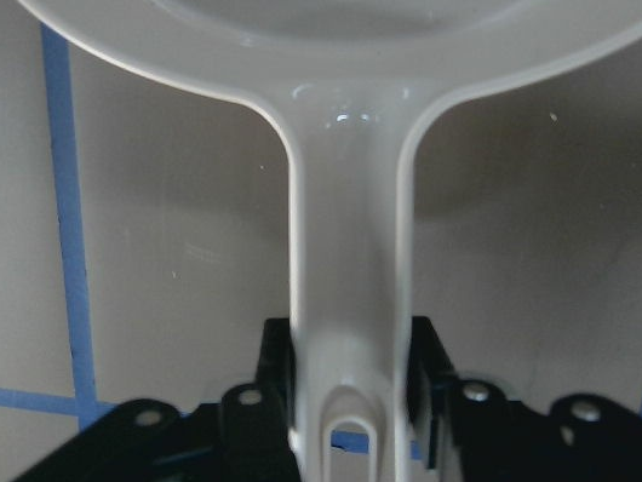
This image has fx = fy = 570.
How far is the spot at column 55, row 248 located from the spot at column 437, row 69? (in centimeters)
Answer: 16.4 cm
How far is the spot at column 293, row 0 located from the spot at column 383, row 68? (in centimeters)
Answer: 4.2 cm
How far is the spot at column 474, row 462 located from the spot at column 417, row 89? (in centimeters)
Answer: 9.4 cm
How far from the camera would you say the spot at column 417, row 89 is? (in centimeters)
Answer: 14.9 cm
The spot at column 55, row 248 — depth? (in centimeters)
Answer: 22.6 cm
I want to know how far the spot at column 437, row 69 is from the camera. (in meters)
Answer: 0.156 m
